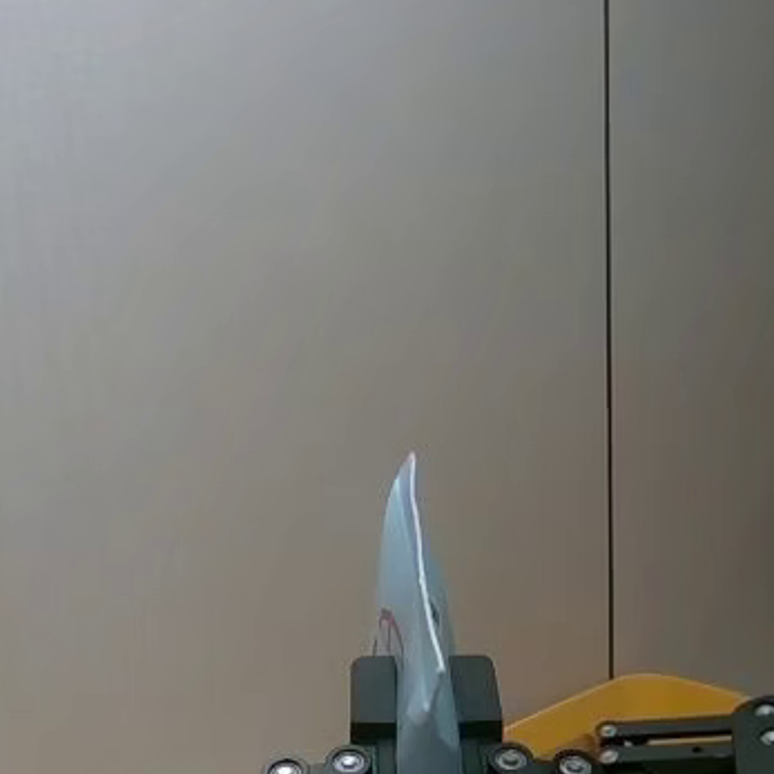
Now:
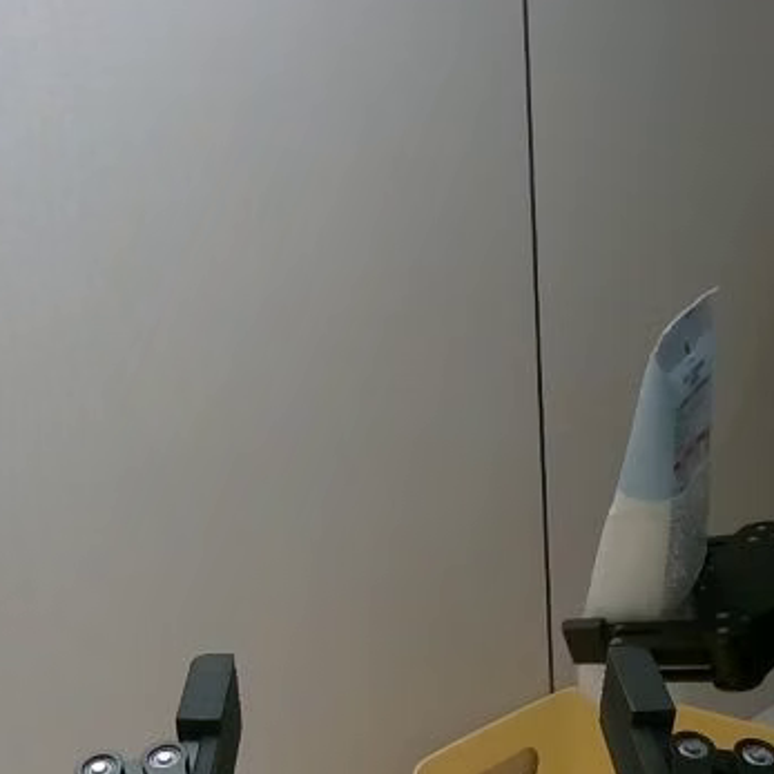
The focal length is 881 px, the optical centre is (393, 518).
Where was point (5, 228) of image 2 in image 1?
[90, 191]
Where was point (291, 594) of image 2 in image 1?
[355, 568]
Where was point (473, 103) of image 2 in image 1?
[552, 78]
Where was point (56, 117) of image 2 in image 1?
[142, 81]
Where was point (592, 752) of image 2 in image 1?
hidden
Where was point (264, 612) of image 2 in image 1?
[329, 585]
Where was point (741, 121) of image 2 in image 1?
out of view
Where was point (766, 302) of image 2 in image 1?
out of view
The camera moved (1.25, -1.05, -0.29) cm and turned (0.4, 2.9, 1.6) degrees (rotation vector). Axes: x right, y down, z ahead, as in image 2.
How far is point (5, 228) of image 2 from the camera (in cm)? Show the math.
Same point in image 1: (90, 191)
Lens distortion: small
With the camera's turn undone = (90, 191) rotated by (-0.4, -2.9, -1.6) degrees = (31, 201)
Parallax in y = 201 - 228 = -27 px
Pixels from centre = 201 - 518 = -317 px
Depth = (focal length × move down - pixels from centre × move ahead) / parallax = (881 × (-1.05) - (-317) × (-0.29)) / (-27) = (-925.05 - 91.93) / (-27) = -1016.98 / (-27) = 37.7 cm
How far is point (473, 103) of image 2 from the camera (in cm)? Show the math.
Same point in image 1: (552, 78)
Lens distortion: small
With the camera's turn undone = (552, 78) rotated by (-0.4, -2.9, -1.6) degrees = (494, 85)
Parallax in x = 494 - 473 = 21 px
Pixels from centre = 494 - 393 = 101 px
Depth = (focal length × move right - pixels from centre × move ahead) / parallax = (881 × 1.25 - 101 × (-0.29)) / 21 = (1101.25 - (-29.29)) / 21 = 1130.54 / 21 = 53.8 cm
